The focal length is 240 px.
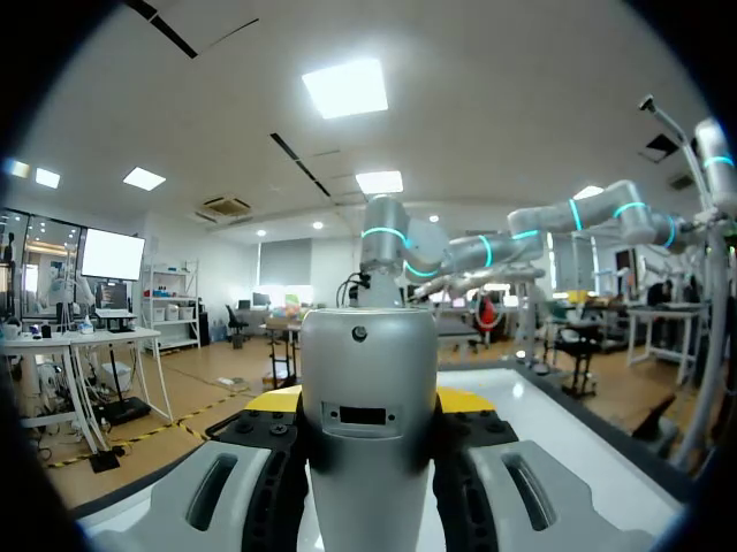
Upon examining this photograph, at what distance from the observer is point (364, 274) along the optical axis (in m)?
0.47

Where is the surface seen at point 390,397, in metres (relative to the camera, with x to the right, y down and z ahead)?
(0.005, 0.035, 0.070)

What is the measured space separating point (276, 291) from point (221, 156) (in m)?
3.47

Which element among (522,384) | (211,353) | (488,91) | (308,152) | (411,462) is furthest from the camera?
(211,353)

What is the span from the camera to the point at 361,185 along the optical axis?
3327 mm

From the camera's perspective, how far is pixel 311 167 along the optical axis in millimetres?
2772

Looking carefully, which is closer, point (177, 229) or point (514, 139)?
point (514, 139)

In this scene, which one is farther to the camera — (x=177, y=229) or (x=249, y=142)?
(x=177, y=229)

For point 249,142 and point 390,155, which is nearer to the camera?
point 249,142

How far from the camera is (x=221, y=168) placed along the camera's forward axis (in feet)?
7.85

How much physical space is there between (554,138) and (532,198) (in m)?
1.81

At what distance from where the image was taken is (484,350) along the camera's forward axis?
152.97 inches

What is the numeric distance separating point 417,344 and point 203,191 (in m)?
4.05

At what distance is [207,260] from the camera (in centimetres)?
432.7

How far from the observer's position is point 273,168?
2664 millimetres

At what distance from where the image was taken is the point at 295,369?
2690 mm

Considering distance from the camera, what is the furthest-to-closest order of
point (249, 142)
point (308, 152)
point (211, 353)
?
point (211, 353), point (308, 152), point (249, 142)

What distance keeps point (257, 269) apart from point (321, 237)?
1.88m

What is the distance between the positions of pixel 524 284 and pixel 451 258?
1.92m

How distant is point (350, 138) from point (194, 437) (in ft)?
9.97

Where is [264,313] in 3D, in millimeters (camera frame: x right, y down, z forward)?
(-2451, 644, 5041)

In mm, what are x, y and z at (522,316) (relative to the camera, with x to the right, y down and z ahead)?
(1430, 312, 2038)

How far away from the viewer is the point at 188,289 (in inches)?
151.53
